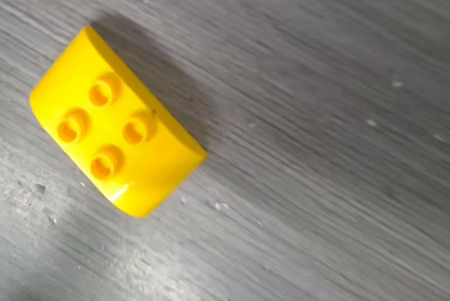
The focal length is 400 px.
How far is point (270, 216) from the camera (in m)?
0.146
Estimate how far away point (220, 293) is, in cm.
15.3
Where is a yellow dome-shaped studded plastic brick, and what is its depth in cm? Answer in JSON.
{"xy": [101, 113], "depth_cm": 13.2}
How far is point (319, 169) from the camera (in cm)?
14.1
